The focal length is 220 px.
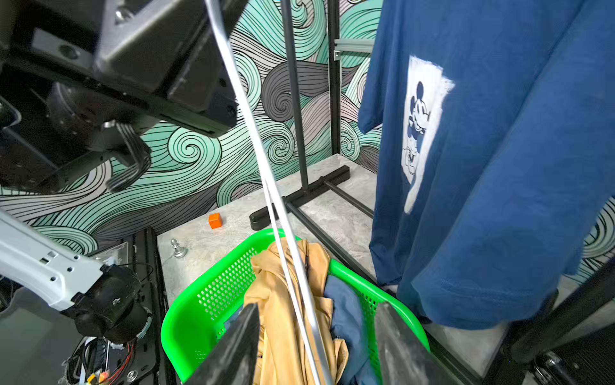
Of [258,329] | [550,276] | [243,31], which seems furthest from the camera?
[243,31]

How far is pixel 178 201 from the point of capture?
26.76 inches

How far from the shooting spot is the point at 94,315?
340mm

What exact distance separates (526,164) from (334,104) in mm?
809

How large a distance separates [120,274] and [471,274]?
20.06 inches

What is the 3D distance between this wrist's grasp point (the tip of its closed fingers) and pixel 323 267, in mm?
315

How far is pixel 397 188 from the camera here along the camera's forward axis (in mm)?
462

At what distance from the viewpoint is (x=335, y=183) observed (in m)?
0.767

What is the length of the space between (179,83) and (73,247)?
2.493ft

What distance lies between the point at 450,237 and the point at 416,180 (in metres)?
0.181

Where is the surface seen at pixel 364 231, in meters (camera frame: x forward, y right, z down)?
(0.603, 0.143, 0.107)

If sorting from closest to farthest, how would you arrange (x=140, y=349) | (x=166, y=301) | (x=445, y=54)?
1. (x=445, y=54)
2. (x=140, y=349)
3. (x=166, y=301)

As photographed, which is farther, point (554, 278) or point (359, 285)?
point (359, 285)

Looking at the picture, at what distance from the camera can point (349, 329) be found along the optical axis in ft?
1.084

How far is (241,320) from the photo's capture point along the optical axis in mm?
84

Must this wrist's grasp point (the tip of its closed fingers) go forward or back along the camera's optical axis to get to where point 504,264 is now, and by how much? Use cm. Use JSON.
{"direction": "forward", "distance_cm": 4.1}

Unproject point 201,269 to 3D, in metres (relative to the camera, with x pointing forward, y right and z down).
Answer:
(0.541, -0.280, 0.184)

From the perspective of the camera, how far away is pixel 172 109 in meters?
0.131

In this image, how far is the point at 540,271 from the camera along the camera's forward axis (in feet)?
0.423

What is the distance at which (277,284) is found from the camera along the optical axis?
35.7 centimetres

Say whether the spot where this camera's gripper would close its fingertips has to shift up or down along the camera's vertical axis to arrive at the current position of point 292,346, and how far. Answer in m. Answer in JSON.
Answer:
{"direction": "down", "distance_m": 0.155}

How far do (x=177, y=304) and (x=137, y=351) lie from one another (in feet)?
0.438

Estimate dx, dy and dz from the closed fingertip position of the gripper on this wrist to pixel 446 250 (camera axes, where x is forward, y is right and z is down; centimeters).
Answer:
(6.5, 9.8, -0.9)

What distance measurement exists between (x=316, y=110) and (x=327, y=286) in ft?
2.121

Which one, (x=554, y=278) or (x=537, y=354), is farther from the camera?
(x=537, y=354)

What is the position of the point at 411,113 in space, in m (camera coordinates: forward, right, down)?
(0.366, 0.166, -0.122)

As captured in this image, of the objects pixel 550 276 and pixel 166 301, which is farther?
pixel 166 301
